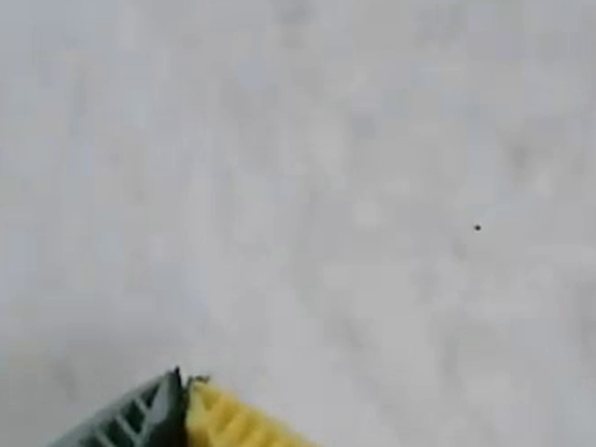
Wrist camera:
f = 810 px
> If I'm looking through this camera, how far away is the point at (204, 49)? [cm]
15 centimetres
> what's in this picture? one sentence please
a blurry, mostly bare pale grey surface with a tiny dark speck on it, and two ridged gripper fingertips poking in at the bottom edge.
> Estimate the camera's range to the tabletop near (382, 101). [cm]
15 centimetres
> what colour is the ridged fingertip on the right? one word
yellow
